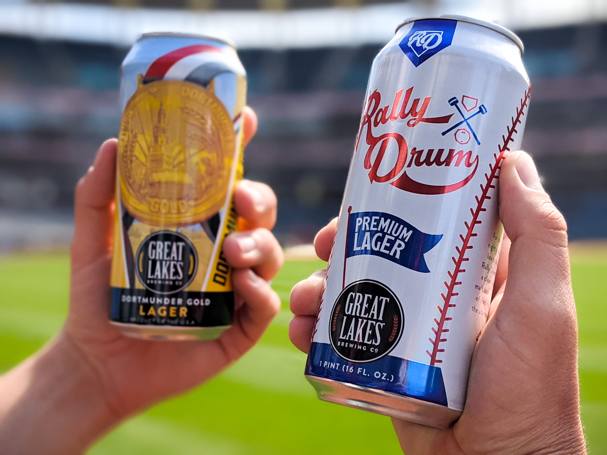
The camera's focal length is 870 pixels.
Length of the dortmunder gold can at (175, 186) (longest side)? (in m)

About 0.154 m

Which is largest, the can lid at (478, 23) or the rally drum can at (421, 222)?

The rally drum can

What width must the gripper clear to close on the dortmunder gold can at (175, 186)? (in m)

About 0.058 m

